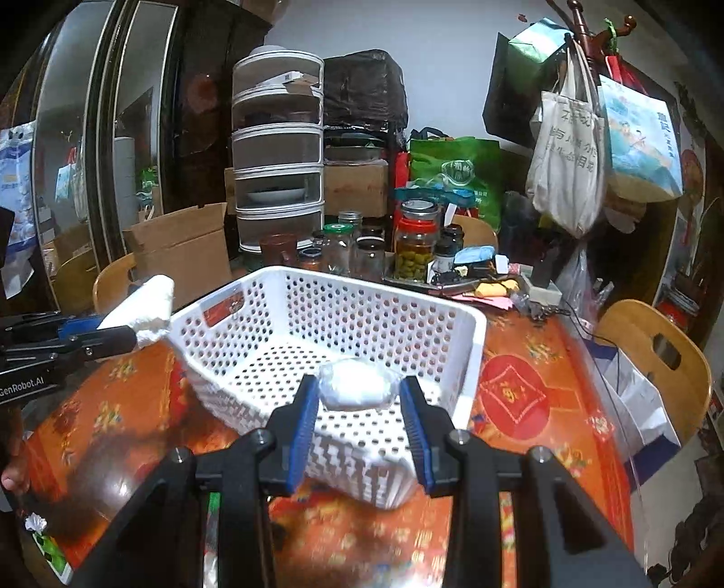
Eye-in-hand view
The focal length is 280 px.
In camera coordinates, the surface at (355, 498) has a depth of 211 millimeters.
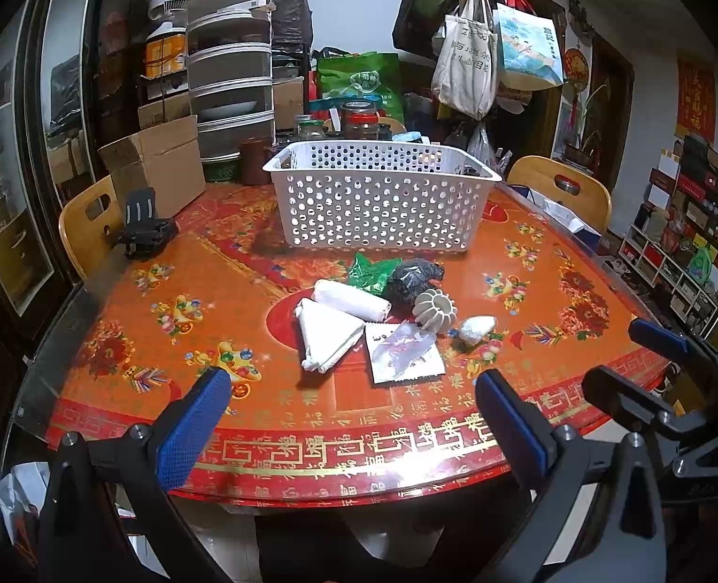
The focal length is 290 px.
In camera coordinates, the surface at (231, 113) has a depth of 643 millimeters.
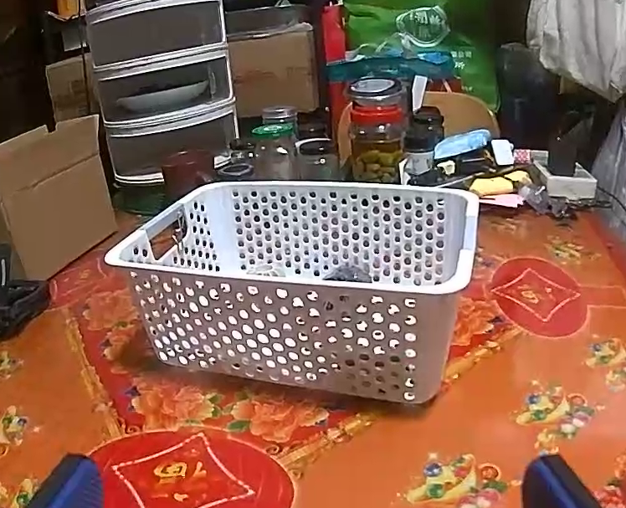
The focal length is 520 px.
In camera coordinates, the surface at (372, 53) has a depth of 1312 millimeters.
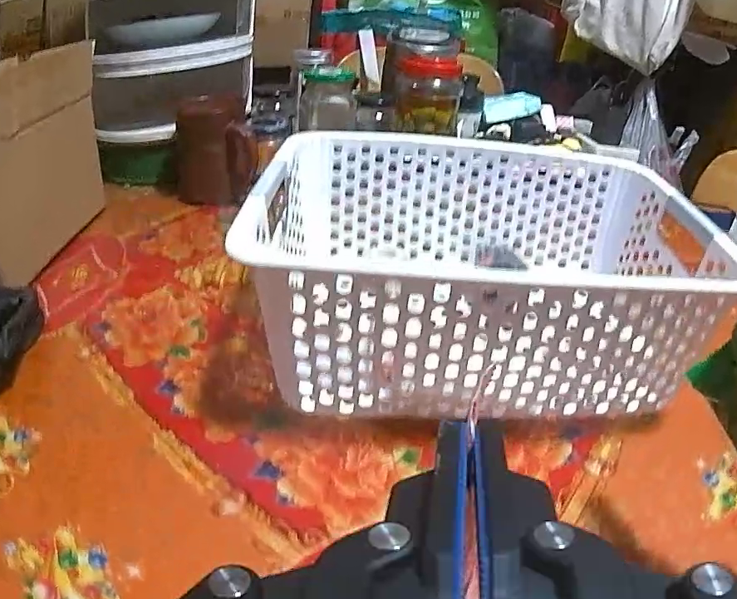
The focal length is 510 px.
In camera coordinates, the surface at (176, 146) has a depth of 592 millimeters.
